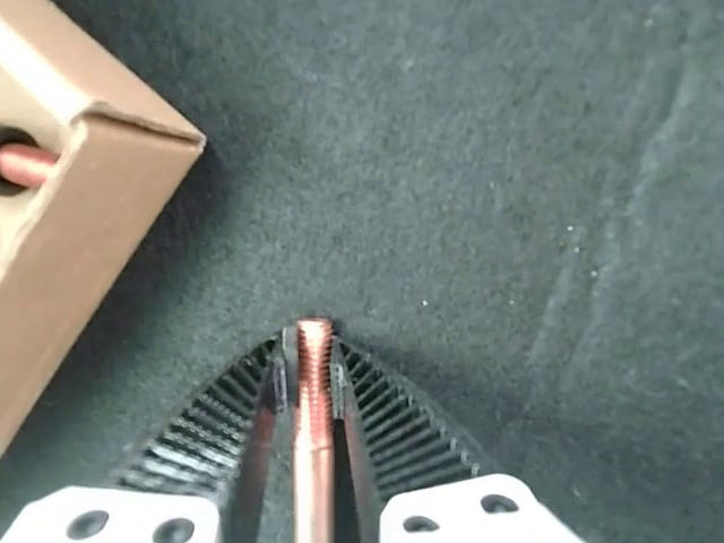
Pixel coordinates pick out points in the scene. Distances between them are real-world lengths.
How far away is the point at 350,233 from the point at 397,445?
5.4 cm

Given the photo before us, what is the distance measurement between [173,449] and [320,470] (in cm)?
5.2

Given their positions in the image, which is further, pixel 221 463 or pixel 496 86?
pixel 496 86

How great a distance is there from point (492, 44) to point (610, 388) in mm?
83

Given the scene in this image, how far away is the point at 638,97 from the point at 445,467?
3.34 inches

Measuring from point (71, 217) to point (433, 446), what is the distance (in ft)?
0.270

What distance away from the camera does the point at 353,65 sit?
11.7cm

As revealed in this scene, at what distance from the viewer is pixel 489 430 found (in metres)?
0.132

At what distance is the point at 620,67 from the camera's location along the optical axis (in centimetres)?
10.7

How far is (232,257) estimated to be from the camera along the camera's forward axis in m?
0.134

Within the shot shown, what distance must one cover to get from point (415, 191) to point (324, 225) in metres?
0.024

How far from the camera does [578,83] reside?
0.359 ft

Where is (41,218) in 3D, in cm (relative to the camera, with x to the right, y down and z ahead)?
(-5.7, -0.8, 9.5)

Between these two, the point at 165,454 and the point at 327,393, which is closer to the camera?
the point at 165,454

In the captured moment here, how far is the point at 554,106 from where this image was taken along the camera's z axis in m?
0.111

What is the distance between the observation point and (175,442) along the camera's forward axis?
8.7 centimetres

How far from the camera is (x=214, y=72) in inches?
4.86

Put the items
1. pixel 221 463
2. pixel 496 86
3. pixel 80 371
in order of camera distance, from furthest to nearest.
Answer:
pixel 80 371
pixel 496 86
pixel 221 463

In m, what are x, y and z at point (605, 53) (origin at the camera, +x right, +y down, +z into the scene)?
(0.053, -0.044, 0.107)

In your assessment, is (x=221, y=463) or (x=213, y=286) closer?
(x=221, y=463)

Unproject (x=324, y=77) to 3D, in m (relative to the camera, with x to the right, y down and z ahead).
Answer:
(-0.006, -0.043, 0.119)

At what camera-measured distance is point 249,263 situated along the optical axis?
133 millimetres

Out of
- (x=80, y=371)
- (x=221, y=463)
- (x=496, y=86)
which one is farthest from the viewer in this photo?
(x=80, y=371)
